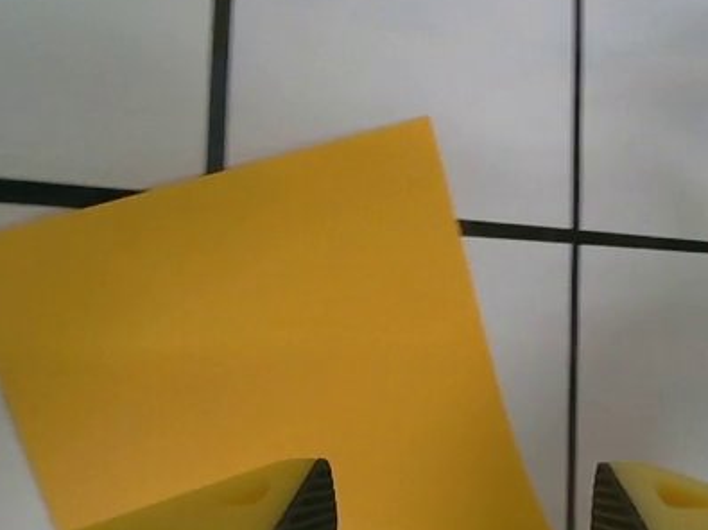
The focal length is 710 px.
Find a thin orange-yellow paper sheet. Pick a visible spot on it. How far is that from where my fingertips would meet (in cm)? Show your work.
Where the fingertips would meet: at (464, 493), depth ≈ 9.4 cm
Thin orange-yellow paper sheet: at (192, 333), depth ≈ 12.6 cm
Ahead = object depth - fingertip depth = 12.6 - 9.4 = 3.2 cm
Right of the fingertips ≈ -4.8 cm
Down from the fingertips ≈ -1.7 cm
Distance = sqrt(ahead^2 + right^2 + down^2) = sqrt(3.2^2 + (-4.8)^2 + (-1.7)^2) = 6.0 cm
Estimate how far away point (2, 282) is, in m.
0.108
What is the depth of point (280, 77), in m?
0.138
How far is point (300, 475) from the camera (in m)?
0.085
